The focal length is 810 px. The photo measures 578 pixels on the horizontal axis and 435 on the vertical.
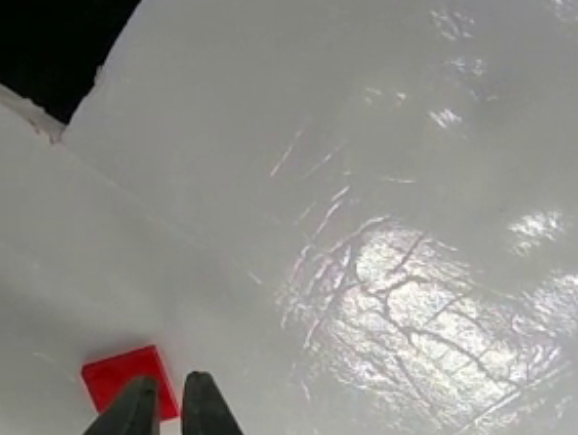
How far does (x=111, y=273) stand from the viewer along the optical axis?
0.16m

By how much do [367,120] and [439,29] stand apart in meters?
0.02

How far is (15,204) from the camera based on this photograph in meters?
0.15

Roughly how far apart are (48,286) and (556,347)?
105mm

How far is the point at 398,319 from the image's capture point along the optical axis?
0.17 meters

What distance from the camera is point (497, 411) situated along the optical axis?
0.17m

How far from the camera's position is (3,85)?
0.15 metres

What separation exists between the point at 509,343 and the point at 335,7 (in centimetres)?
7.7

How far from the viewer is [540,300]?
0.552ft

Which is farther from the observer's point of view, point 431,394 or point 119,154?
point 431,394

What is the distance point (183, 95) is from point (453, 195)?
5.5 centimetres

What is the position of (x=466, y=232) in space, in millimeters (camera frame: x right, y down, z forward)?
(34, 3, 163)

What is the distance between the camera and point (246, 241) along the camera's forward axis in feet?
0.52

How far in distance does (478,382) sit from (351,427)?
0.093ft

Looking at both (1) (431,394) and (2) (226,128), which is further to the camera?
(1) (431,394)

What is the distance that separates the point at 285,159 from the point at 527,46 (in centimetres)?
4.7

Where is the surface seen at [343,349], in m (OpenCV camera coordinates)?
(0.011, 0.027, 0.168)

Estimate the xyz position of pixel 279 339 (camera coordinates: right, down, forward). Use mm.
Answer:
(-2, 25, 166)

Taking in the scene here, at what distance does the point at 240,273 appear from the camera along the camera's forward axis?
16.1 cm

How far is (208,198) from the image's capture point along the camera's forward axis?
0.16 m
